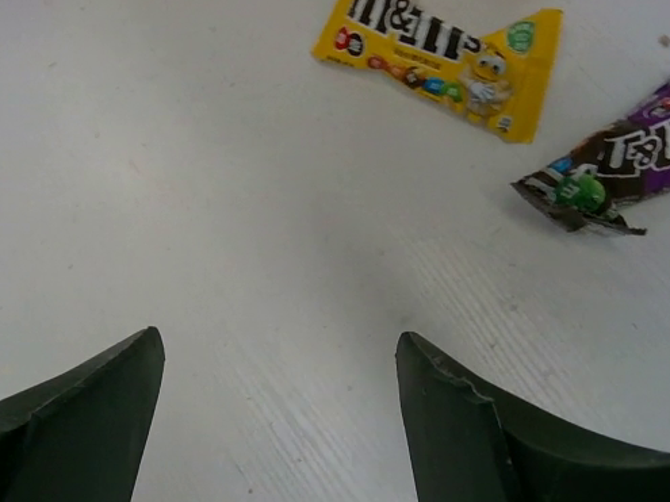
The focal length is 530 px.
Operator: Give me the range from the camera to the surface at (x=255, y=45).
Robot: 33.7 cm.
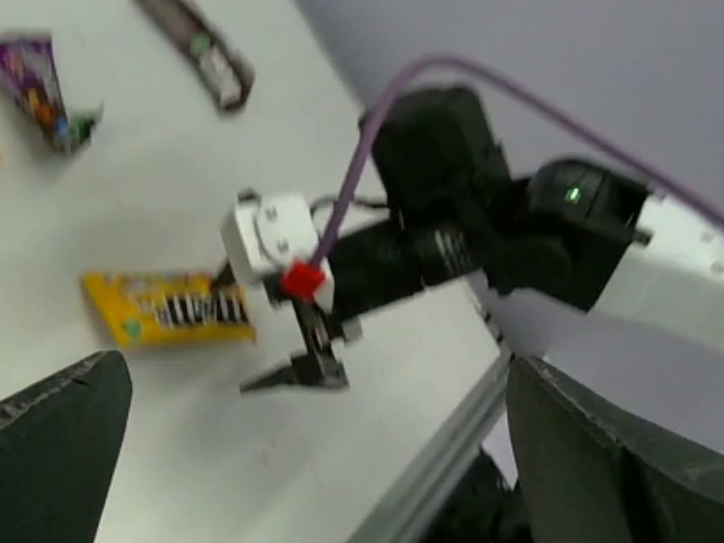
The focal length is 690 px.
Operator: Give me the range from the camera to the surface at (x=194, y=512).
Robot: 48.7 cm.
